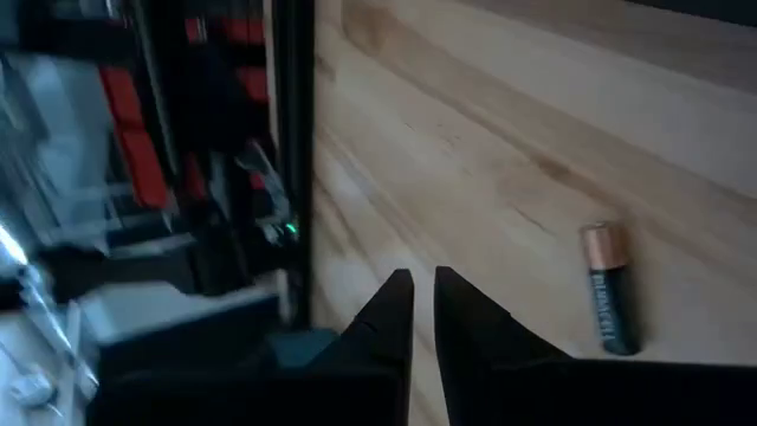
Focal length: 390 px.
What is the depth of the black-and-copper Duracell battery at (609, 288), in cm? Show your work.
Actual size ≈ 1.3 cm
Edges: (593, 292), (630, 285)
Size in pixels = √((630 - 593)² + (292 - 285)²) = 38 px
Depth = focal length × actual size / size in pixels = 390 × 1.3 / 38 = 13.3 cm
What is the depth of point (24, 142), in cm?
209.8
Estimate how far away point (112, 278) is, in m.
0.520
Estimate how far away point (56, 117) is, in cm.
211.9
